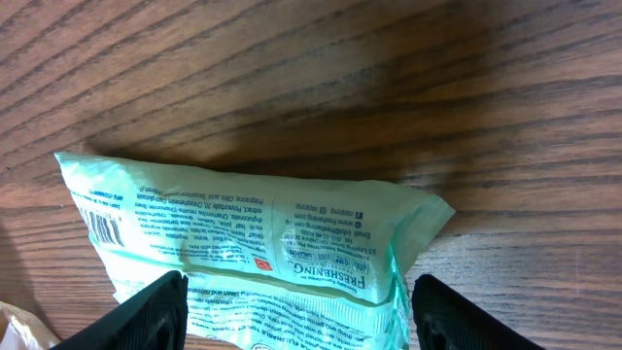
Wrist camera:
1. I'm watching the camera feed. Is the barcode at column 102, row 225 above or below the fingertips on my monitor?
above
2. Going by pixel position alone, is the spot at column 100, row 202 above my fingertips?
yes
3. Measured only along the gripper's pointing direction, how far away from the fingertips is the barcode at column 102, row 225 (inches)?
0.8
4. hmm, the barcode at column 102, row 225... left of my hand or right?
left
